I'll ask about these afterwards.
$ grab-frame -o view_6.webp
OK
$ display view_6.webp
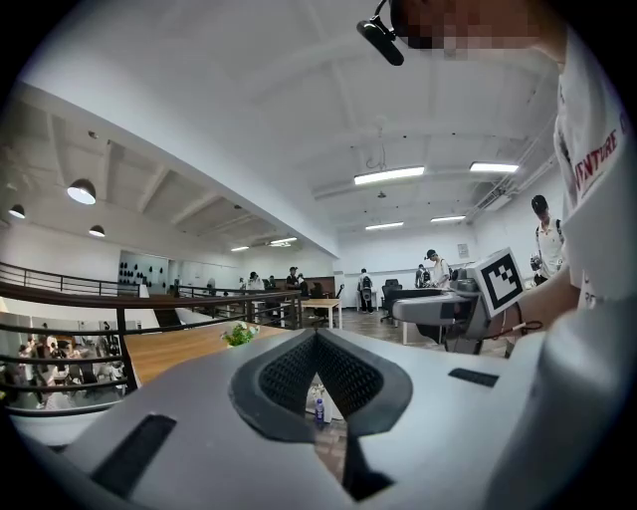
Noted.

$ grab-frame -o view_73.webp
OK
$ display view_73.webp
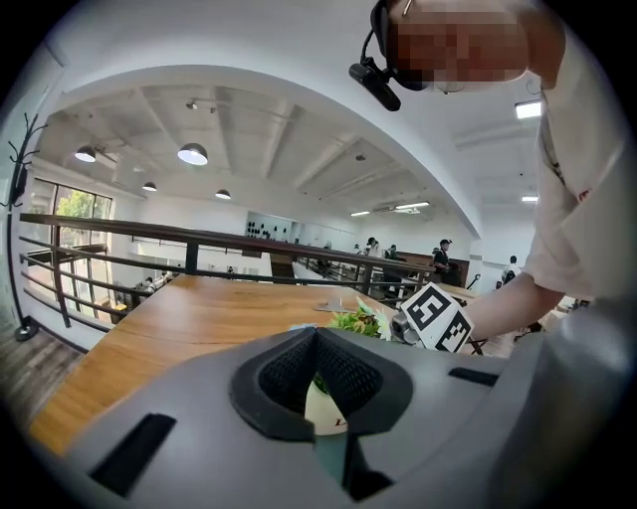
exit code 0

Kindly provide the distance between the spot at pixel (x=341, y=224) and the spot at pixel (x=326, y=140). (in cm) 339 cm
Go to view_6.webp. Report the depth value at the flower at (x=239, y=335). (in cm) 60 cm
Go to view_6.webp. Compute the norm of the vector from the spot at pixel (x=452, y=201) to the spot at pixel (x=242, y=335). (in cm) 618 cm
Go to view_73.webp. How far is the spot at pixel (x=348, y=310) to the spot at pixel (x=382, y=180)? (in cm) 469 cm
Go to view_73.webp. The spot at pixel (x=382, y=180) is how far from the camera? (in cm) 407 cm
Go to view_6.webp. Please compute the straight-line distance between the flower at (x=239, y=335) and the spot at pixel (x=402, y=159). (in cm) 387 cm
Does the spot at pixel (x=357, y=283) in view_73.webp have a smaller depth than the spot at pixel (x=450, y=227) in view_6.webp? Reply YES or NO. YES
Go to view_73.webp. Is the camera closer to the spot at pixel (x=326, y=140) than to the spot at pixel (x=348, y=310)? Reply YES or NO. NO
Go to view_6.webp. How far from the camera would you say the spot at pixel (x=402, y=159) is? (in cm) 265 cm
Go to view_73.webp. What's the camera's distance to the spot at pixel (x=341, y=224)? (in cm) 605 cm
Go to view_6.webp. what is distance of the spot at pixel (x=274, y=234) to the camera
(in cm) 616 cm
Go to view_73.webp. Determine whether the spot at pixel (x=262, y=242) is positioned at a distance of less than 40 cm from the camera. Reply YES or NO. NO
